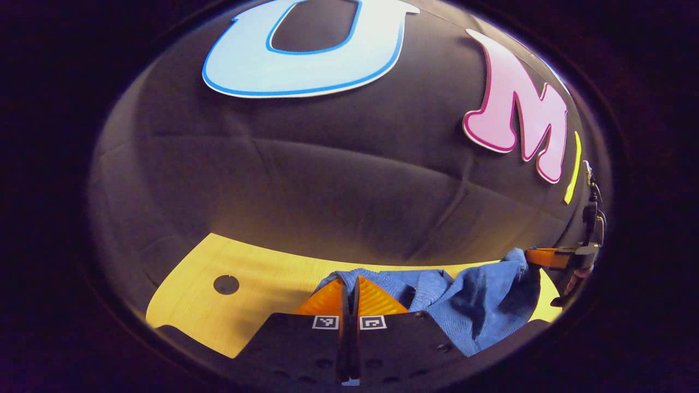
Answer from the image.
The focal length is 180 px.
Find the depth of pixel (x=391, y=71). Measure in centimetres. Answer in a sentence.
Pixel (x=391, y=71) has a depth from the camera of 10.5 centimetres.
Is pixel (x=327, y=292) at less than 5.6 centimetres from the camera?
no
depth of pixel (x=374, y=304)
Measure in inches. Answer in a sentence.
Looking through the camera, pixel (x=374, y=304) is about 3.2 inches away.
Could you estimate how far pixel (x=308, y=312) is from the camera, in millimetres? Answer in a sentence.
Pixel (x=308, y=312) lies at roughly 74 millimetres from the camera.
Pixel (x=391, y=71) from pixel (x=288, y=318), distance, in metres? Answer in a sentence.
The 3D distance between pixel (x=391, y=71) and pixel (x=288, y=318) comes to 0.201 metres.
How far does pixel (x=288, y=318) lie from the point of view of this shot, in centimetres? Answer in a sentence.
The z-distance from the camera to pixel (x=288, y=318) is 5.9 centimetres.
